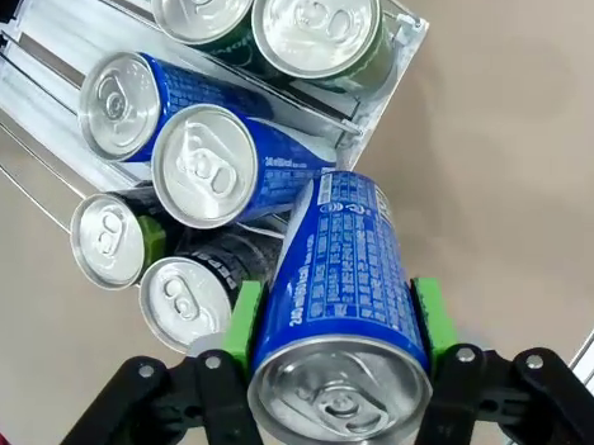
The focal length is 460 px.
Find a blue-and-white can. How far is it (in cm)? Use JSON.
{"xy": [226, 165], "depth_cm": 18.2}
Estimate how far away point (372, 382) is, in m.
0.103
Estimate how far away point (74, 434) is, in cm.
7.2
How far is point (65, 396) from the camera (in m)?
0.383
